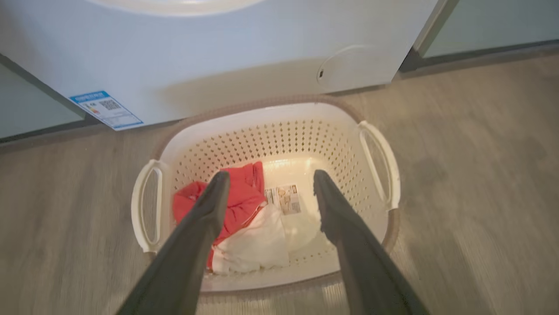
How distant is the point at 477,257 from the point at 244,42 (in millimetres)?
493

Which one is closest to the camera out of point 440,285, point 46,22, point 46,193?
point 46,22

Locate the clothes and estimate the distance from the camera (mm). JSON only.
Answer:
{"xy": [258, 244], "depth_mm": 319}

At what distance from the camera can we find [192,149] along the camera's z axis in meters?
0.32

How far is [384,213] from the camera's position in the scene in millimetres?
238

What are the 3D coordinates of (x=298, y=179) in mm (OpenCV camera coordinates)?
(37, 54, 398)

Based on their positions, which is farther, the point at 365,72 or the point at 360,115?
the point at 365,72

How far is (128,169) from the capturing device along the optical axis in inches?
17.61

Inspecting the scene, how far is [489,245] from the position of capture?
0.34m

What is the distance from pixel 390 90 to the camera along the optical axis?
18.47 inches

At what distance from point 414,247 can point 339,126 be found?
9.39 inches

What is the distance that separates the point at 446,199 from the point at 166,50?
1.668 feet

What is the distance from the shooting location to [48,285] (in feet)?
1.21

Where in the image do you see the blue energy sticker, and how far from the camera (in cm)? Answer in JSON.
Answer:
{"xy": [106, 110], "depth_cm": 38.4}

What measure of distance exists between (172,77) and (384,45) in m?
0.34

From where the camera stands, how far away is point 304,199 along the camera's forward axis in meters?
0.38

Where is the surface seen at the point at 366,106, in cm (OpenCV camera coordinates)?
(18.6, -9.1, 45.6)

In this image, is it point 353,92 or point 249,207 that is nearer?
point 249,207

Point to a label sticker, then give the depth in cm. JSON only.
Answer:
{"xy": [283, 198], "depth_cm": 38.4}

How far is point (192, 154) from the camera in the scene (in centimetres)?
32.8
